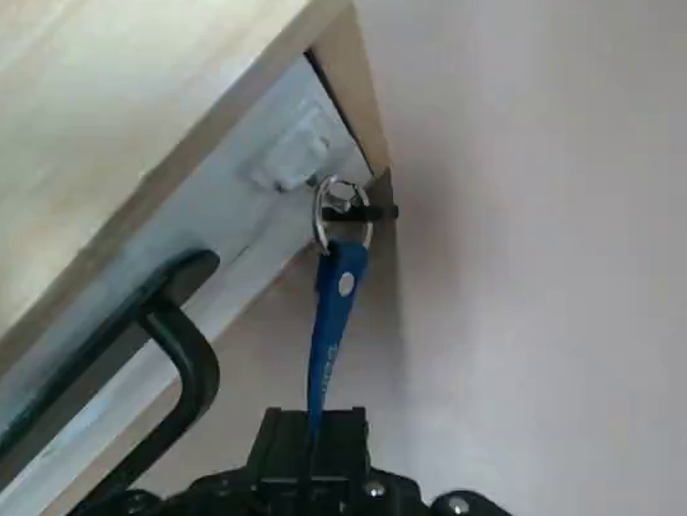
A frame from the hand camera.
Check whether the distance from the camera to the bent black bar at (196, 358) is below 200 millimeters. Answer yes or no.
yes
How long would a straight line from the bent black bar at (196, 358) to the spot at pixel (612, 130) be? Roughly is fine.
251 millimeters
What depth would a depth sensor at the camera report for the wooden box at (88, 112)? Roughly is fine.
90 millimeters
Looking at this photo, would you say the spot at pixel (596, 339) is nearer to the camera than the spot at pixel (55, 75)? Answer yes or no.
no
